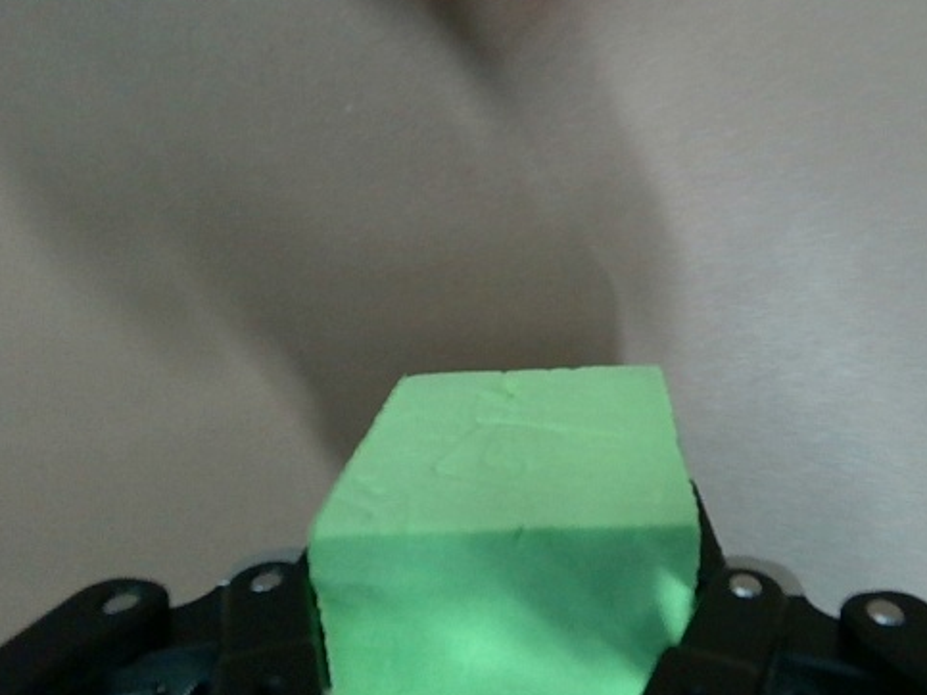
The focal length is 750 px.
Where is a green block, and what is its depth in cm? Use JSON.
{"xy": [505, 546], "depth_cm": 10.9}
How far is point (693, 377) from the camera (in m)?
0.187
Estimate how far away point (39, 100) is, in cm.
17.0
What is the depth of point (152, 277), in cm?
18.0
